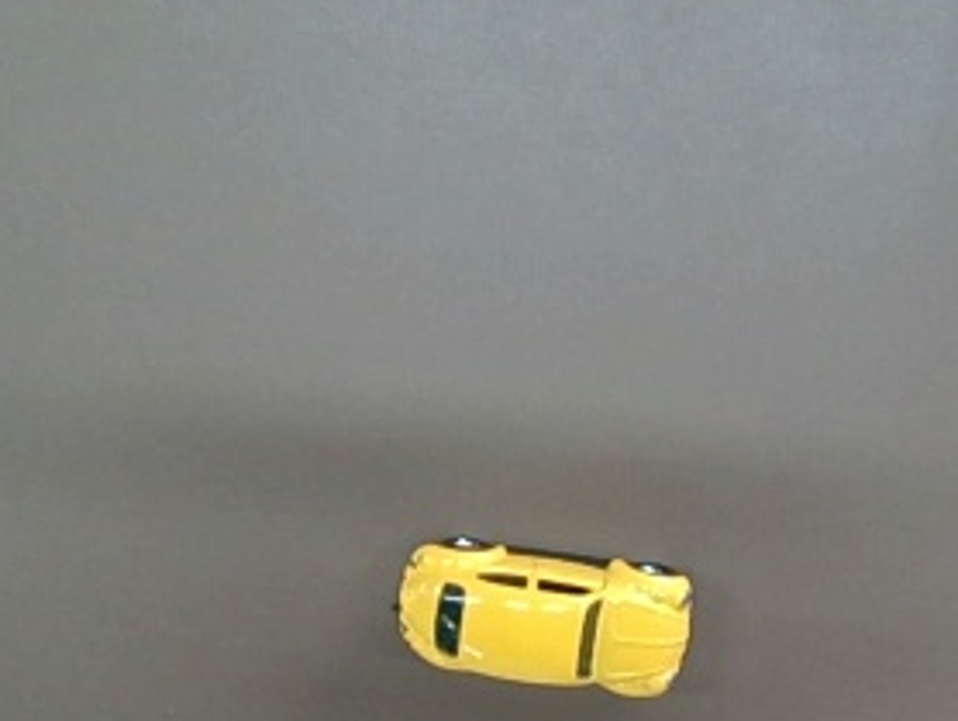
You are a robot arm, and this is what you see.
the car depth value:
465 millimeters
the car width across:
48 millimeters
